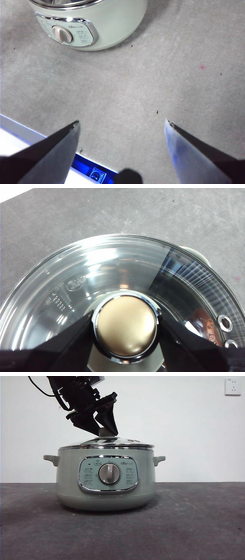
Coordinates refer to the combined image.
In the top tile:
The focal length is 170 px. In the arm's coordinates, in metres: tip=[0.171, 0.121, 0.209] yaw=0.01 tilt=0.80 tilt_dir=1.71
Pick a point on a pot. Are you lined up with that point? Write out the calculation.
Pot: pixel (115, 23)
Where the gripper would land if it went straight down: (138, 150)
Offset right in the image ≈ -0.036 m
Offset up in the image ≈ 0.219 m
Image right, in the arm's axes = (cos(yaw), sin(yaw)) = (cos(0.01), sin(0.01)) = (1.000, 0.010)
Image up, in the arm's axes = (-sin(yaw), cos(yaw)) = (-0.010, 1.000)
Move = offset right × image right + offset up × image up = -0.036 × (1.000, 0.010) + 0.219 × (-0.010, 1.000) = (-0.038, 0.219) m
Target = tip + move = (0.171, 0.121) + (-0.038, 0.219) = (0.133, 0.340) m
Length of the move = √((-0.038)² + 0.219²) = 0.222 m
Lined up (within 0.02 m)? 0.222 ≥ 0.02, so no
